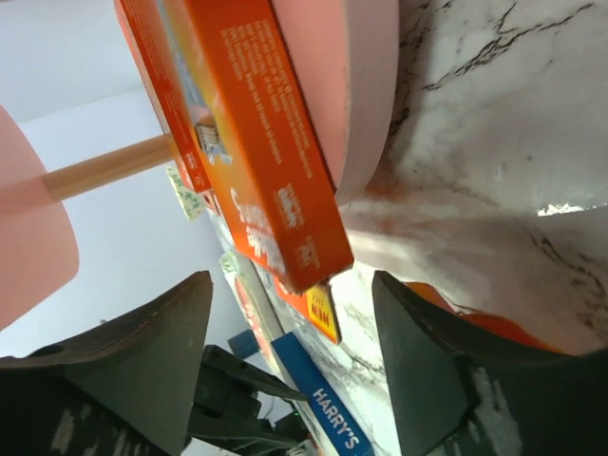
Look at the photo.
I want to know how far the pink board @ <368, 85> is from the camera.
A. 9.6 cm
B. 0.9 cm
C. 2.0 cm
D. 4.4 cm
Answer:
A.
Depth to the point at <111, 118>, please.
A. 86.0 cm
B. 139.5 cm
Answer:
A.
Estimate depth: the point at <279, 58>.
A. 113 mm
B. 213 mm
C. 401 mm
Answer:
A.
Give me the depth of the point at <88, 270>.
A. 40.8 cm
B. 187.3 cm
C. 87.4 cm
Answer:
C.
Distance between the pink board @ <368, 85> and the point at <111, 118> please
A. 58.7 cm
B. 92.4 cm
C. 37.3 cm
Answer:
B.
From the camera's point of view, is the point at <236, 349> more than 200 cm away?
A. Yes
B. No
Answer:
B.
